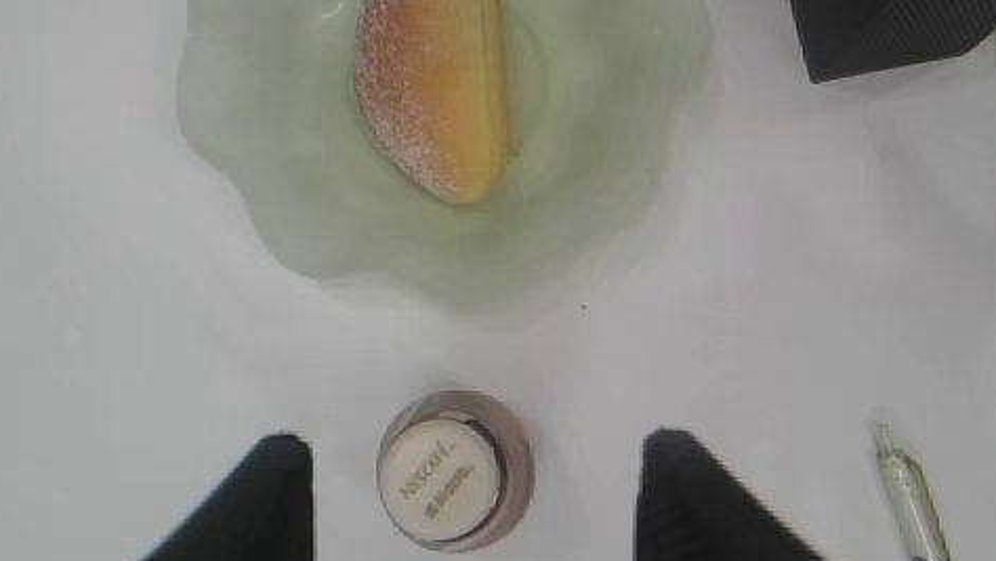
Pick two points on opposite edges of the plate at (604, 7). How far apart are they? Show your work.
Actual size ≈ 21.1 cm
Opposite edges: (188, 25), (697, 70)
Apparent size = √((697 − 188)² + (70 − 25)²) = 511 px
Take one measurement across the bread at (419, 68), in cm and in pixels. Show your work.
Actual size ≈ 6.0 cm
Opposite edges: (357, 74), (503, 62)
Apparent size = √((503 − 357)² + (74 − 62)²) = 146 px
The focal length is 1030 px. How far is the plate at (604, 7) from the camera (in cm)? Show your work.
Depth = focal length × actual size ÷ apparent size = 1030 × 21.1 ÷ 511 = 42.5 cm
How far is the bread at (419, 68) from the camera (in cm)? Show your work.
Depth = focal length × actual size ÷ apparent size = 1030 × 6.0 ÷ 146 = 42.3 cm
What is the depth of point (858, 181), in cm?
45.9
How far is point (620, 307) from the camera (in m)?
0.453
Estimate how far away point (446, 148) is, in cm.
41.6
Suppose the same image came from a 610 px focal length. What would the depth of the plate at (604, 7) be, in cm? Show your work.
Depth = focal length × actual size ÷ apparent size = 610 × 21.1 ÷ 511 = 25.2 cm
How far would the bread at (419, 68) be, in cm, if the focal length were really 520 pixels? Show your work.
Depth = focal length × actual size ÷ apparent size = 520 × 6.0 ÷ 146 = 21.4 cm
